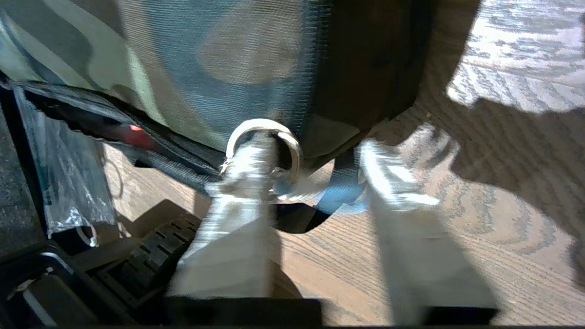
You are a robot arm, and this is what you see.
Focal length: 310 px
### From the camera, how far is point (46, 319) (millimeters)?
300 mm

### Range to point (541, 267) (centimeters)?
24.2 cm

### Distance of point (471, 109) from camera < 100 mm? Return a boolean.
False

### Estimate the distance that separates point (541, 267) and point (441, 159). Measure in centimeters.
11.2 cm

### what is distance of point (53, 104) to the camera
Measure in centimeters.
25.2 cm

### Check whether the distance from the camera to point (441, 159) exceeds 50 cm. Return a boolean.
False

